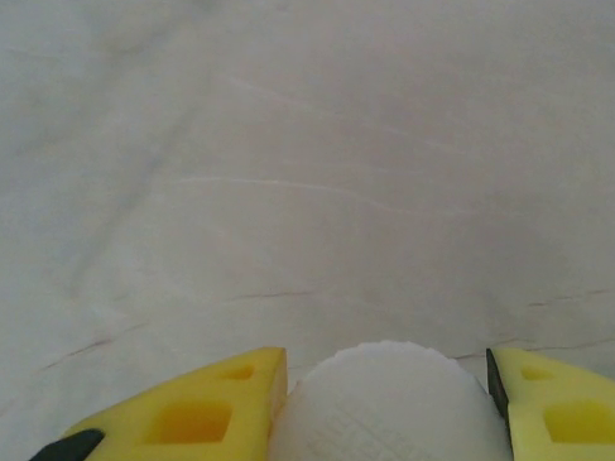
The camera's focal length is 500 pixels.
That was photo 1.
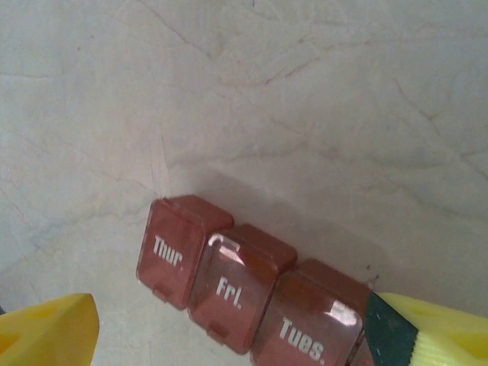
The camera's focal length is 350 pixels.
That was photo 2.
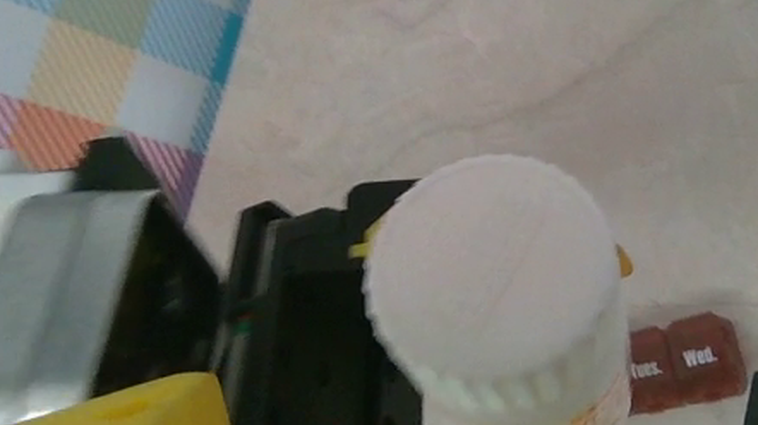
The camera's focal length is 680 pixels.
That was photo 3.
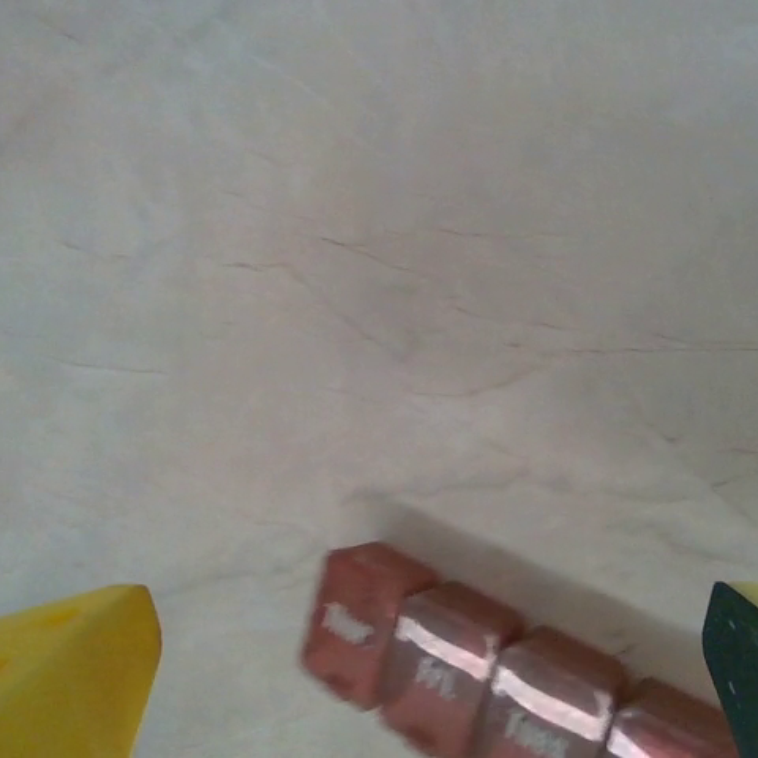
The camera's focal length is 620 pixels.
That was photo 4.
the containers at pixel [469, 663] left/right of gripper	right
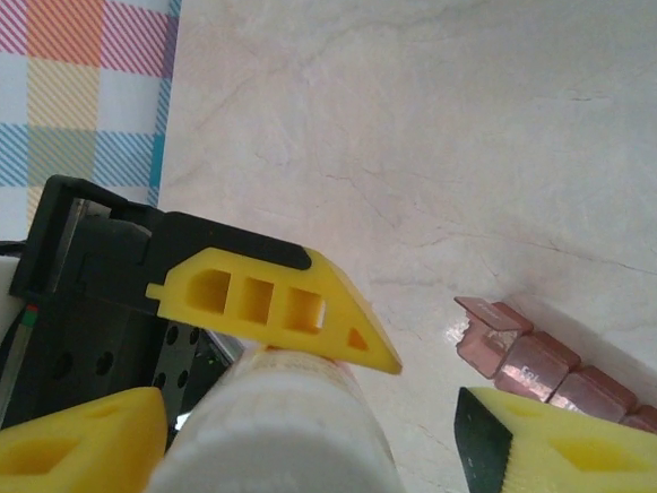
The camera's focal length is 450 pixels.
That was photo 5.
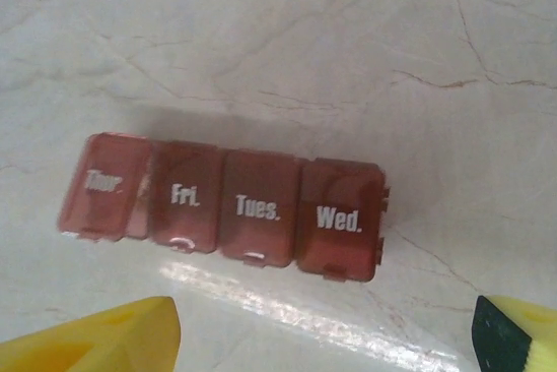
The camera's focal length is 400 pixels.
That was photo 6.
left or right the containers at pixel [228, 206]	left
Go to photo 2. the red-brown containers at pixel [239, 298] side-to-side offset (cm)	0.3 to the right
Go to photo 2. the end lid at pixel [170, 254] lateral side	left
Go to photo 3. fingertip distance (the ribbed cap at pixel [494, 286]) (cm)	1.8
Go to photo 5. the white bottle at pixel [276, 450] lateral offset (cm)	0.5 to the left
